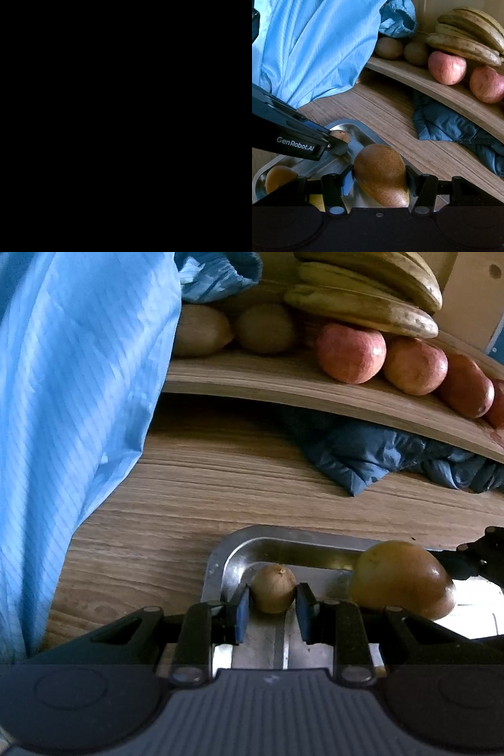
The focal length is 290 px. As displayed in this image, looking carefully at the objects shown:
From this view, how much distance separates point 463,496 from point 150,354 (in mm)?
333

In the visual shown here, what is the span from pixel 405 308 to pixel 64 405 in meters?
0.242

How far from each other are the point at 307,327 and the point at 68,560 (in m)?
0.267

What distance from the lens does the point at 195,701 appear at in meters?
0.046

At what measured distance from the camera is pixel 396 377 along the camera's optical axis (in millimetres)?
224

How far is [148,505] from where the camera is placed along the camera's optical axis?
0.209 metres

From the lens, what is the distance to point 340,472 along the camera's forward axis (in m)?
0.238

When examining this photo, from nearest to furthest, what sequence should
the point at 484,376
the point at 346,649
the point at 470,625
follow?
1. the point at 346,649
2. the point at 470,625
3. the point at 484,376

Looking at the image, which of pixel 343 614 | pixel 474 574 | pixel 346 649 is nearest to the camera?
pixel 346 649

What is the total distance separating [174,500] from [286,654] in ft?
0.445

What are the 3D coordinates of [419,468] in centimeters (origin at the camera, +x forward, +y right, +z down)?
(25.9, 17.1, -3.9)

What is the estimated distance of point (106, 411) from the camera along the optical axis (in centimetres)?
14.6

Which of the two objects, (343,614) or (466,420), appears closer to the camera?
(343,614)

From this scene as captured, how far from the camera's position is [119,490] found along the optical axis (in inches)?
8.40

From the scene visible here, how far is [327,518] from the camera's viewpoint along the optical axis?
22.0 cm

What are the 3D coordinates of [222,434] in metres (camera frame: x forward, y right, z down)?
(0.264, -0.028, -0.065)

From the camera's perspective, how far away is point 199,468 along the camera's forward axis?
9.31 inches

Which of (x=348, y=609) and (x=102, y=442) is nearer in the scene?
(x=348, y=609)

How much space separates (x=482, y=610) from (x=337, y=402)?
220 millimetres

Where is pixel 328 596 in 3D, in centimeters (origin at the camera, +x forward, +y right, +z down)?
(17.8, 5.0, 6.1)

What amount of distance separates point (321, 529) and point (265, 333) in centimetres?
17.0

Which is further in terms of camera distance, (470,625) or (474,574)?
(470,625)

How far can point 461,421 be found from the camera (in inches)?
9.09
